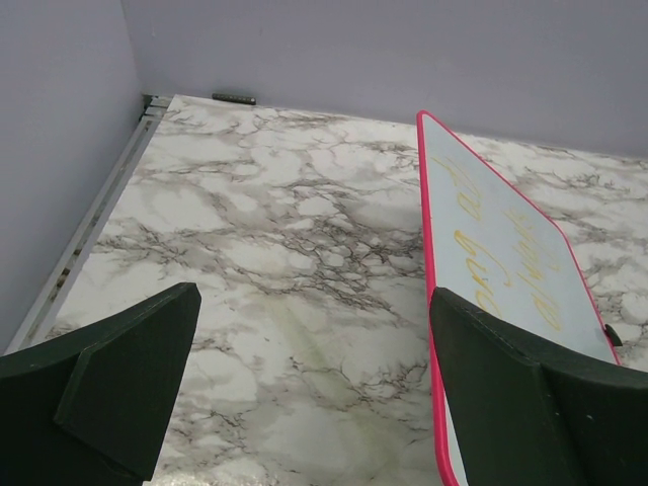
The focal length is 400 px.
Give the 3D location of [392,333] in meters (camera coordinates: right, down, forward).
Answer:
(0.075, 0.097, 0.451)

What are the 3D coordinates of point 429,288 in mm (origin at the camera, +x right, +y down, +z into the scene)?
(72, 28, 278)

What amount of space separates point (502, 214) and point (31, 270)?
0.537 meters

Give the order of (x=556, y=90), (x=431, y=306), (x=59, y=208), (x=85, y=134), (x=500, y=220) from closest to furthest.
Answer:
(x=431, y=306), (x=500, y=220), (x=59, y=208), (x=85, y=134), (x=556, y=90)

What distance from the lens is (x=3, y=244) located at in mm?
395

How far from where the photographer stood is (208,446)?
1.143ft

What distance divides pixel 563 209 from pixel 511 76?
24.9 cm

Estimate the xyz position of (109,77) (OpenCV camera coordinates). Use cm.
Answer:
(-32.5, -25.6, 58.9)

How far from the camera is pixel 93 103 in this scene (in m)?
0.547

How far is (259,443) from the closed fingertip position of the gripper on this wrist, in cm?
26.6

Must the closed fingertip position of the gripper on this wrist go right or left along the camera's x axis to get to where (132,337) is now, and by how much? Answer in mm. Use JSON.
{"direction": "left", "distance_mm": 42}

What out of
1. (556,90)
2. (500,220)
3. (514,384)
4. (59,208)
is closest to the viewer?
(514,384)

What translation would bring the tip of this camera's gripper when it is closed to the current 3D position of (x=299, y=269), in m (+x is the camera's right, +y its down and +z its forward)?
(-0.027, 0.008, 0.342)

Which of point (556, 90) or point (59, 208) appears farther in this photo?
point (556, 90)

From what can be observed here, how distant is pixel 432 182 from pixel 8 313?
0.454 meters

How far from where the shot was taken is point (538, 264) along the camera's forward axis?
0.435 meters

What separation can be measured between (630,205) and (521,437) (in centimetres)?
79.1

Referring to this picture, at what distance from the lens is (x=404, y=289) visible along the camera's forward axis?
495 mm

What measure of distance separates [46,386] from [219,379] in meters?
0.342

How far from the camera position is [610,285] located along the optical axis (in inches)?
21.71

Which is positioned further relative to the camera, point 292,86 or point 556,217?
point 292,86

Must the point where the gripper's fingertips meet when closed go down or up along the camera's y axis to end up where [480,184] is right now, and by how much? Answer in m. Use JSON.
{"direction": "up", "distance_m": 0.092}

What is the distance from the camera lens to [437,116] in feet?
2.464

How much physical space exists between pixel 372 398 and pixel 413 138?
495mm

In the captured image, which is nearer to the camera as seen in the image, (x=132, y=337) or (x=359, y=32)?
(x=132, y=337)

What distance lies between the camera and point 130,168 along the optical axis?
581 mm

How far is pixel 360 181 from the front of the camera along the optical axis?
24.39 inches
